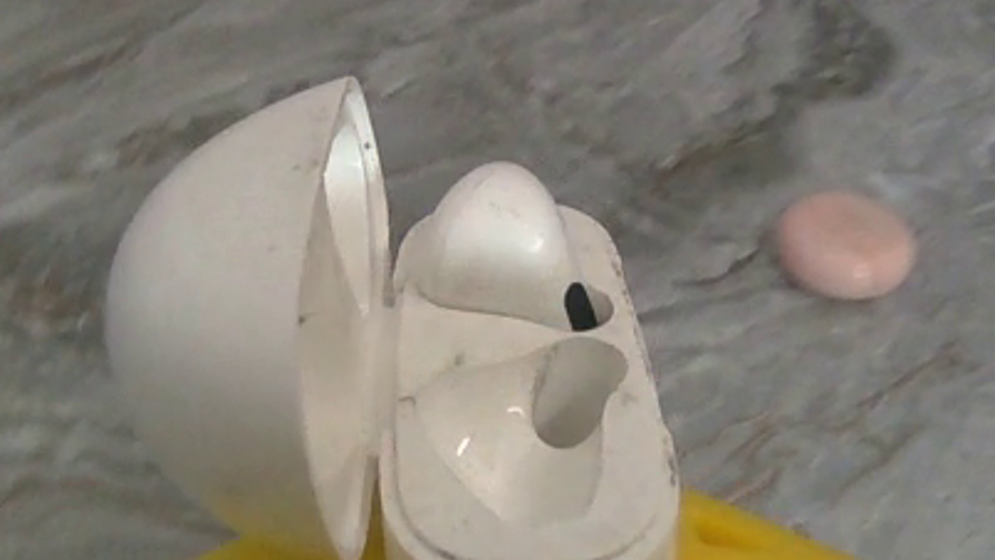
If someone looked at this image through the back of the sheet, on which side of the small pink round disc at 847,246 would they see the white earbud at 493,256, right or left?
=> right
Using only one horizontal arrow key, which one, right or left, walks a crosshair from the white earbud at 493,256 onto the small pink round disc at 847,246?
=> right
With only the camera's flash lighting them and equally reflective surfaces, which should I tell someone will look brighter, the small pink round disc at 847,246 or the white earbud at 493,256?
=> the white earbud
